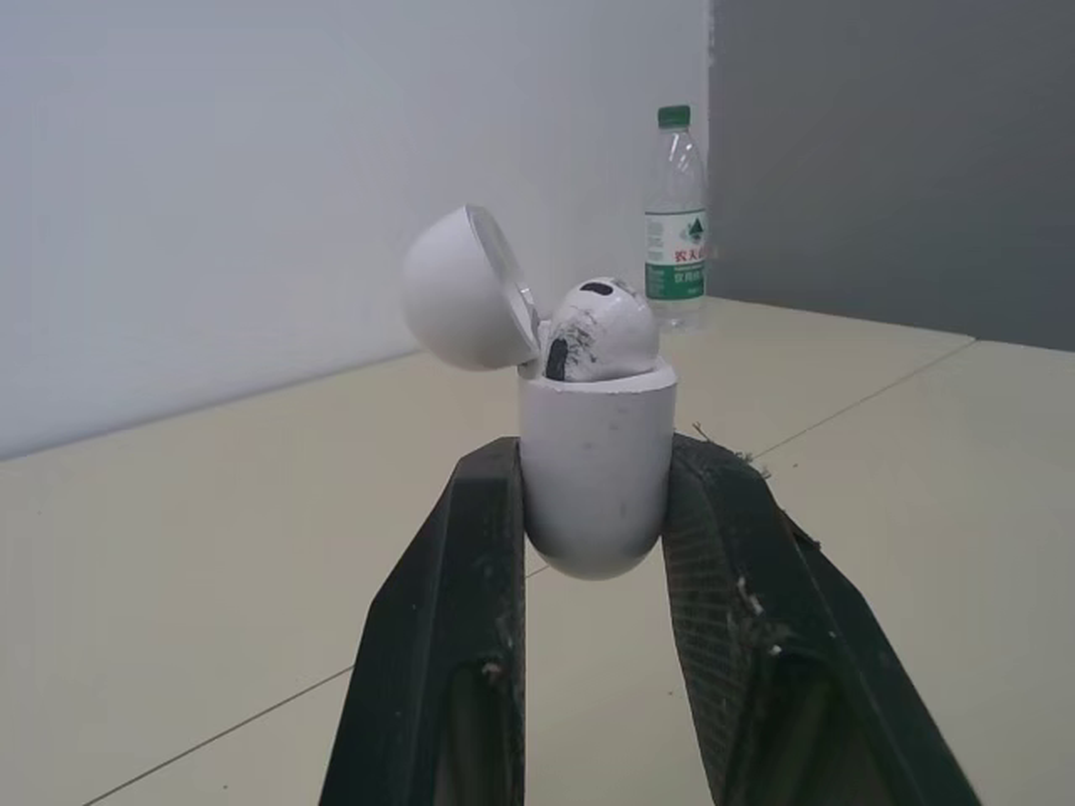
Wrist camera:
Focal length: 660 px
<question>At what distance from the camera does the seated bud appear? (Unit: cm) Number only.</question>
<answer>8.0</answer>
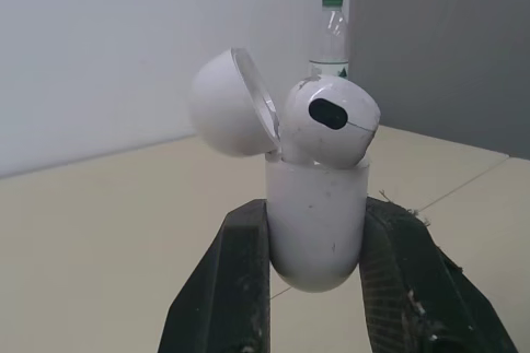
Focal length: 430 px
<question>At what distance from the camera does the lid appear? (Unit: cm) Number only.</question>
<answer>7.7</answer>
